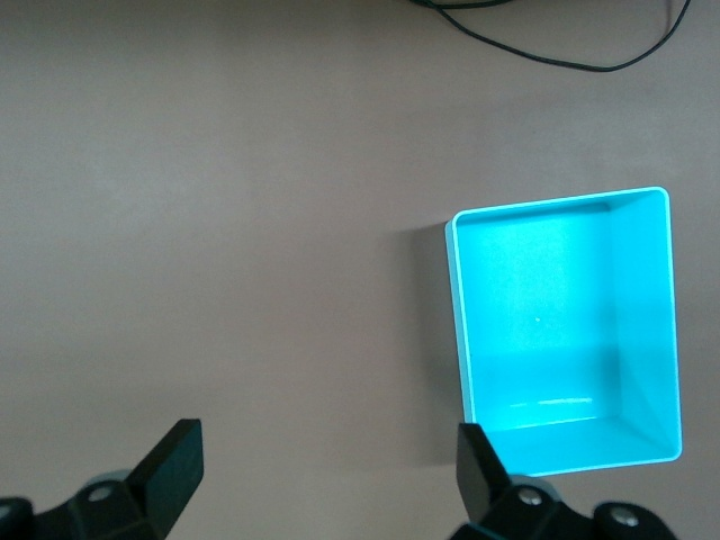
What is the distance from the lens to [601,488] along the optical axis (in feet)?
2.019

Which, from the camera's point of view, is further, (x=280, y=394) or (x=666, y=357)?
(x=280, y=394)

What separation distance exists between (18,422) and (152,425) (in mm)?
189

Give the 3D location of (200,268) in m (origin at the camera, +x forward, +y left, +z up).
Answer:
(0.585, 0.218, 0.005)

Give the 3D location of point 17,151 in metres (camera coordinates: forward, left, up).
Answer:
(0.570, 0.457, 0.159)

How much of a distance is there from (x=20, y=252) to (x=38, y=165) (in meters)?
0.120

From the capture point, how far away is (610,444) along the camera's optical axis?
0.545 meters

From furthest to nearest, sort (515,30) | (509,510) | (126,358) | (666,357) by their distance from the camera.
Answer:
(126,358) > (515,30) > (666,357) > (509,510)

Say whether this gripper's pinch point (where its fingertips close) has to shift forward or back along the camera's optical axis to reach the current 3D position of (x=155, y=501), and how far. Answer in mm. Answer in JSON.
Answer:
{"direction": "back", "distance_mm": 47}

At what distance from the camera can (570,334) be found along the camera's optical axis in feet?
1.944

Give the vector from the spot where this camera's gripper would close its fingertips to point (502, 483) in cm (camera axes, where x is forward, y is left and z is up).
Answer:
(-5.0, -4.7, 0.4)

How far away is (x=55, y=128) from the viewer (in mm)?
567

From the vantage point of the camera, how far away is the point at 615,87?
559mm

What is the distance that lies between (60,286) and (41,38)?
1.054 ft

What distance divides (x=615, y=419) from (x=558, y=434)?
92mm

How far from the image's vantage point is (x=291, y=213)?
0.578 meters

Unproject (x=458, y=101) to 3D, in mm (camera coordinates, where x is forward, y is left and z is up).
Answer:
(562, -124, 220)

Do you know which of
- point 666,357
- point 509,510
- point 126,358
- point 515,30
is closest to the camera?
point 509,510

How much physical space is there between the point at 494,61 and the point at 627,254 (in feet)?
0.991

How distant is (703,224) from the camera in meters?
0.577

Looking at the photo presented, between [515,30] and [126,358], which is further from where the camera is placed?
[126,358]

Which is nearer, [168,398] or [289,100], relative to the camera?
[289,100]

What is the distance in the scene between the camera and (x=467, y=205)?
576 mm

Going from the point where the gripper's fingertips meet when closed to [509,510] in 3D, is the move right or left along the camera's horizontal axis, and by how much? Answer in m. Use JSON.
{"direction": "right", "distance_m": 0.045}

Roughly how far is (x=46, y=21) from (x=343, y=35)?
1.249ft

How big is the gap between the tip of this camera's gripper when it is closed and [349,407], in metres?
0.459

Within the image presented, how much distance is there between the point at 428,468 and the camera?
613 mm
